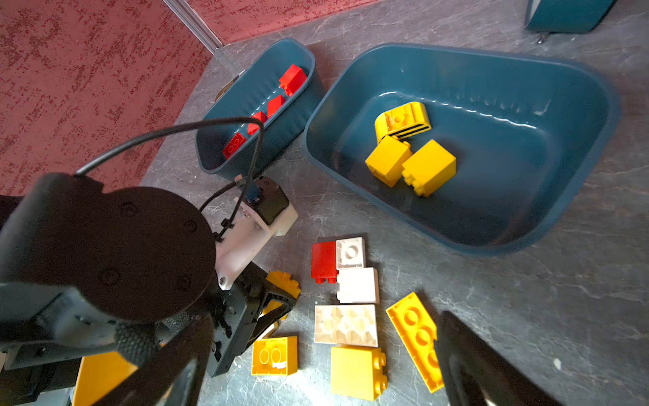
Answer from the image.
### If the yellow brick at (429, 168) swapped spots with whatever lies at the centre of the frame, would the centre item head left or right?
right

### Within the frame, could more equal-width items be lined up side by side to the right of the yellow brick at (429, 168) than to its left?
no

